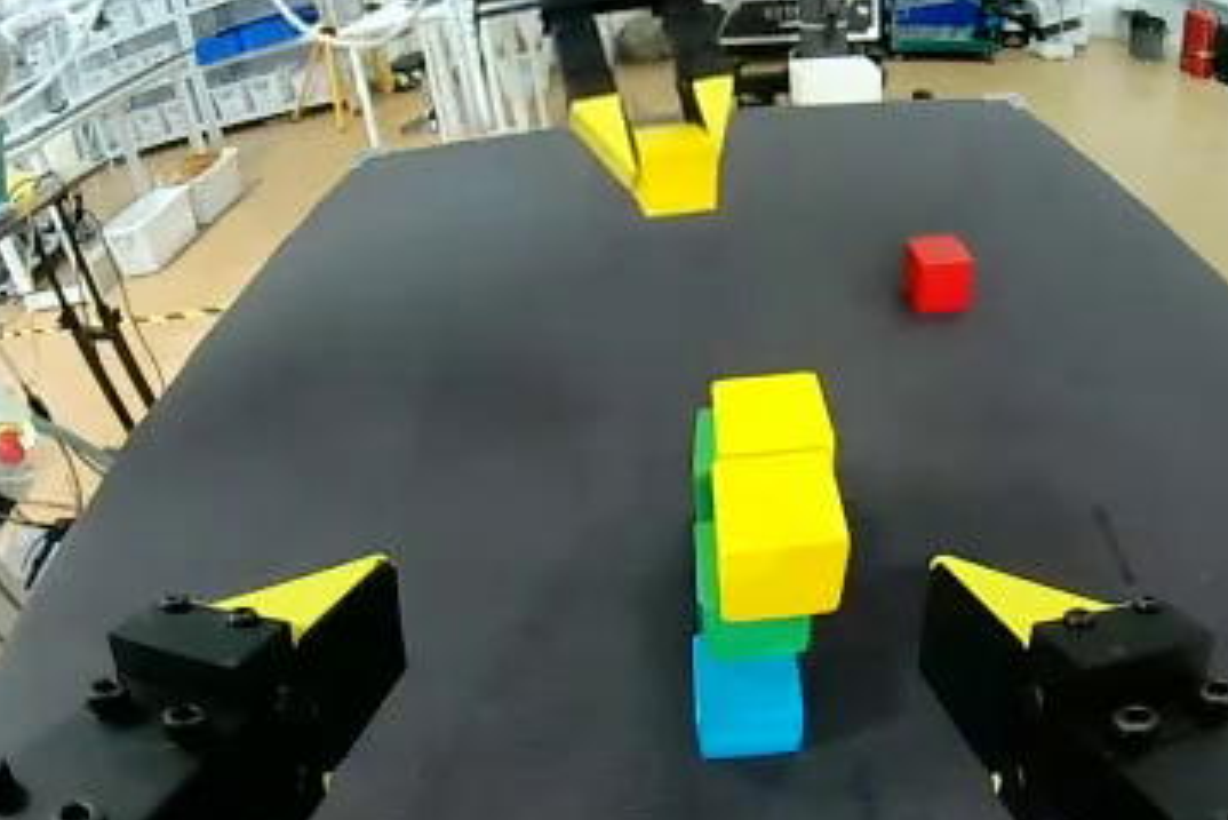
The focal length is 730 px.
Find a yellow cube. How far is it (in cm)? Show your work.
Location: (776, 502)
Edge pixels: (719, 537), (846, 527)
Apparent size = sqrt((846 - 719)^2 + (537 - 527)^2) = 127 px
True size: about 2.9 cm
Depth = focal length * true size / apparent size = 730 * 2.9 / 127 = 16.7 cm
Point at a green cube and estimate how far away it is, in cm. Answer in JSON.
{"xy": [739, 639], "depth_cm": 18.6}
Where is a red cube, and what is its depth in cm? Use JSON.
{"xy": [934, 269], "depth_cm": 36.7}
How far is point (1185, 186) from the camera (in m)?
2.170
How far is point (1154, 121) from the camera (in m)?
2.712
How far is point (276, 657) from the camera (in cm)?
6.5
